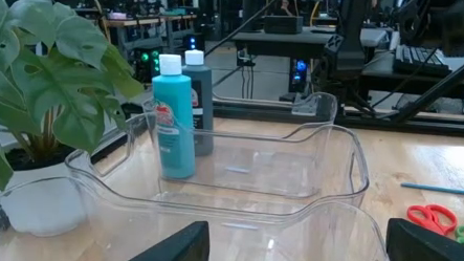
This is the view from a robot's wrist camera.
Question: To slide the plant toward the centre of the photo, which side of it should you push on, left or right?
Answer: left

Question: If someone said the camera shows the light blue bottle at pixel 172,84 on the gripper's left, would you agree or disagree?
Answer: agree

Question: From the middle of the image, which direction, right or left, should a sideways sweep go so that it meets the plant on its way to the border?
Answer: left

Question: To come at the light blue bottle at pixel 172,84 from its side facing away from the gripper, should you approach it from its left or right, in the camera's view?
Answer: left

